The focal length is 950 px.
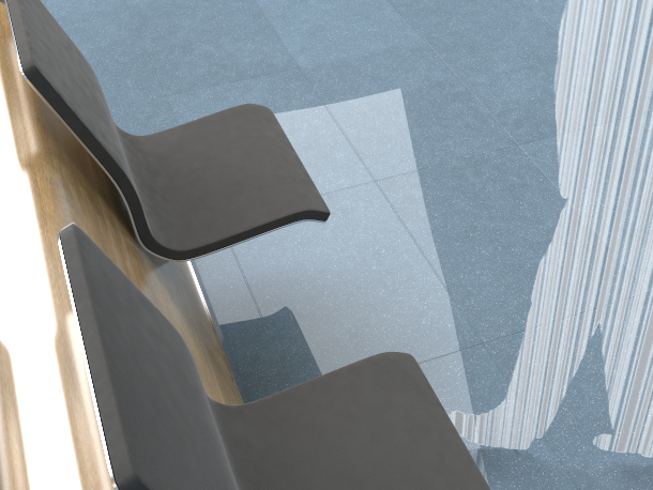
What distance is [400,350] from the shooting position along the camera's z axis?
7.82ft

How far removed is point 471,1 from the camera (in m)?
3.79

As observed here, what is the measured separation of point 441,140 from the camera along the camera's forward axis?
10.1ft

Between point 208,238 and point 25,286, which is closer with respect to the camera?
point 25,286

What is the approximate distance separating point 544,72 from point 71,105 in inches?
79.1

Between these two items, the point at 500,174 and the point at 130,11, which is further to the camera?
the point at 130,11

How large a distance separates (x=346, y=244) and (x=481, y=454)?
2.62 ft

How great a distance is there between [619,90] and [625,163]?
0.47 ft

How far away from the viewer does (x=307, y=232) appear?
2.75 meters

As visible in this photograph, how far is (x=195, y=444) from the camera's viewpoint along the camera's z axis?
4.34 feet

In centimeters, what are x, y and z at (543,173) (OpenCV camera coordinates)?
(67, -22, 291)

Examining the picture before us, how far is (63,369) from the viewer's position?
133 centimetres

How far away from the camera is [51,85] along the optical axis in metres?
1.79

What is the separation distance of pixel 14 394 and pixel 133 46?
254 cm

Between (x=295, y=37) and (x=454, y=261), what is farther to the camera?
(x=295, y=37)

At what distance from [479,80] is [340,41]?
1.90 ft

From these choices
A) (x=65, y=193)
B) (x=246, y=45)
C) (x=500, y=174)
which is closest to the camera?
(x=65, y=193)

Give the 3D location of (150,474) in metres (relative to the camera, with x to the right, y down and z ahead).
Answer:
(-0.20, 0.26, 1.10)

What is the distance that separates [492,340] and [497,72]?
1.32 metres

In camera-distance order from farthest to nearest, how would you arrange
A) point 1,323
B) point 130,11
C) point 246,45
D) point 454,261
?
point 130,11, point 246,45, point 454,261, point 1,323

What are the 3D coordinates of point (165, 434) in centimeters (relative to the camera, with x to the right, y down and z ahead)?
(-21, 24, 123)

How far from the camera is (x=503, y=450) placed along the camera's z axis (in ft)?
7.00

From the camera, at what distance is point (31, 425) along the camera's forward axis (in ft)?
4.11
